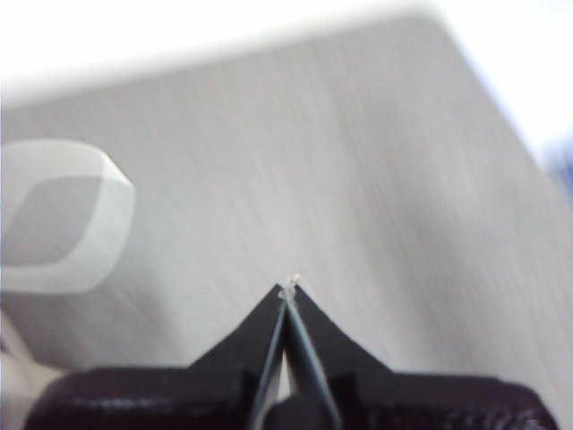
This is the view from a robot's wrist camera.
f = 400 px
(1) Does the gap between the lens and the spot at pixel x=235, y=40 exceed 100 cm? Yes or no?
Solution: no
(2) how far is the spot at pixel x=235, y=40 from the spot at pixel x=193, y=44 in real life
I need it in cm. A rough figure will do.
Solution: My estimate is 7 cm.
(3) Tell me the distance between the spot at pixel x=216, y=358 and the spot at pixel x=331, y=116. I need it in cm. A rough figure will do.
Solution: Close to 56 cm.
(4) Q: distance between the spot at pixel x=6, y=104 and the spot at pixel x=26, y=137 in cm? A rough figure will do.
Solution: Around 8 cm.
